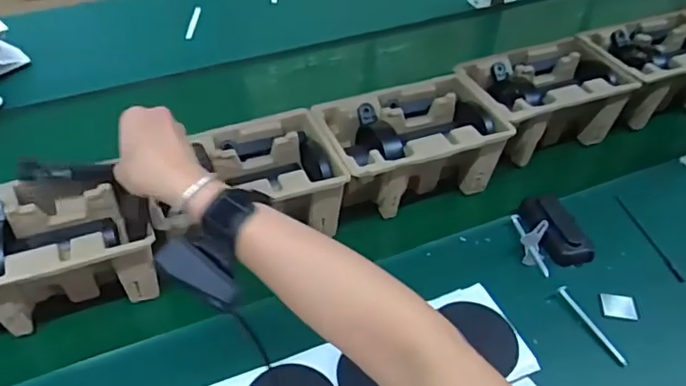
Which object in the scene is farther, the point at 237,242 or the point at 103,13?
the point at 103,13

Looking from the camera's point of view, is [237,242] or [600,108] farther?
[600,108]

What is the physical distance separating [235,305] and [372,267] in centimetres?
22.4

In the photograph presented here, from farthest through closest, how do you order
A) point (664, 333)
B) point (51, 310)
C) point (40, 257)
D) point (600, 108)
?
point (600, 108) > point (664, 333) > point (51, 310) > point (40, 257)

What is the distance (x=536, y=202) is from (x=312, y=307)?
430mm

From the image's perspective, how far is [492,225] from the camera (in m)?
0.717

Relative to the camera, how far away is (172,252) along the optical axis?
405 mm

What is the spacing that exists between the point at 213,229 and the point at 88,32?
826 mm

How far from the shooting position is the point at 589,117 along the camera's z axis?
84.0cm

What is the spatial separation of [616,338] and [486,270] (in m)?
0.153

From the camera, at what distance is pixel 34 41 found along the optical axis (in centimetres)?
100.8

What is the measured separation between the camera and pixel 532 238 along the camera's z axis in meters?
0.671

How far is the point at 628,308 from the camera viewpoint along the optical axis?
62.0cm

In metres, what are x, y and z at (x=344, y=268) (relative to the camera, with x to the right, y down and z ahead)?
(0.001, 0.053, 0.376)

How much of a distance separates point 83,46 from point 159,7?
0.185 metres

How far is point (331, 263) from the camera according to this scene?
14.95 inches

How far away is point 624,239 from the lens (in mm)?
732

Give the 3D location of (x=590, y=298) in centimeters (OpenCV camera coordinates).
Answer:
(28.3, 12.2, 62.7)

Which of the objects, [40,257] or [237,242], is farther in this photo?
[40,257]

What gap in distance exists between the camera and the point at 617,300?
627mm

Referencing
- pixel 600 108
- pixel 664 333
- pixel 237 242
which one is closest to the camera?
pixel 237 242

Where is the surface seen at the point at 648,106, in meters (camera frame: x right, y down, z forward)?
(0.467, -0.131, 0.859)

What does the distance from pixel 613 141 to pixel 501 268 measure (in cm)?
36.1
